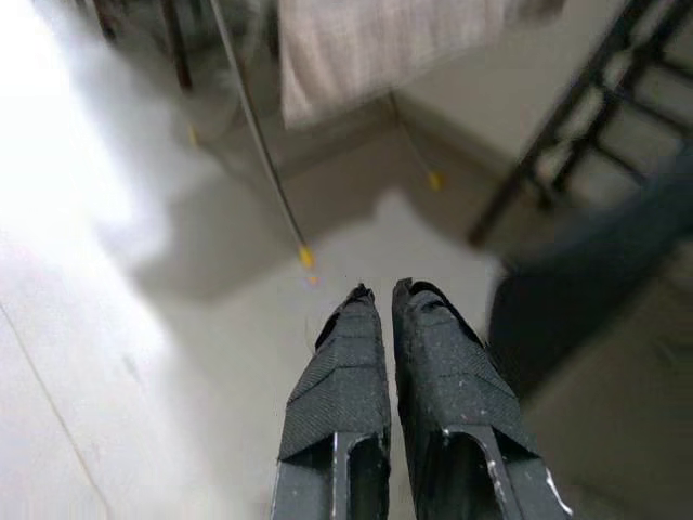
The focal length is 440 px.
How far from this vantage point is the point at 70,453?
736 millimetres

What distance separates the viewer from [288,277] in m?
0.983

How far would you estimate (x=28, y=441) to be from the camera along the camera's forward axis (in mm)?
743

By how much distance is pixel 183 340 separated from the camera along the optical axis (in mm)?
876

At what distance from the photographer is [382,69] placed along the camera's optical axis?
1.818ft

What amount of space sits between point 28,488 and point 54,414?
113 mm

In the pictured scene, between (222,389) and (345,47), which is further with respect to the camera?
(222,389)

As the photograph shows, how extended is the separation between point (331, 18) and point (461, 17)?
22.7 centimetres

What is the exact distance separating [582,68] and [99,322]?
3.253 feet

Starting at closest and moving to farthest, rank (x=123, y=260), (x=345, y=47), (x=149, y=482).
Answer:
1. (x=345, y=47)
2. (x=149, y=482)
3. (x=123, y=260)

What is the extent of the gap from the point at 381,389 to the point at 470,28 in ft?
2.188

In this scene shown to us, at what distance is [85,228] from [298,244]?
50.2 centimetres

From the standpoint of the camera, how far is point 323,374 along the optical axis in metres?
0.068

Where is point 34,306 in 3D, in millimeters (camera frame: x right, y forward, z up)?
(-636, 900, -96)

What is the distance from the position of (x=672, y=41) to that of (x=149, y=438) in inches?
45.14

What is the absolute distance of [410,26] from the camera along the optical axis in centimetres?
53.8

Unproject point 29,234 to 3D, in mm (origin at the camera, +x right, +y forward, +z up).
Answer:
(-726, 1014, 54)

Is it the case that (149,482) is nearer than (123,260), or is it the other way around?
(149,482)

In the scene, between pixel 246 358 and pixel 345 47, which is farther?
pixel 246 358

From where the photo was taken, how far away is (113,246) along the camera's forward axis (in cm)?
101.0

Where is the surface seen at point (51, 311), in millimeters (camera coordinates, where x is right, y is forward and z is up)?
(-597, 894, -106)

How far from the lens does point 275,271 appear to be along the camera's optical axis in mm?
992

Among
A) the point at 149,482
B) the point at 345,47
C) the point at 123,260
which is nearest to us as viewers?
the point at 345,47
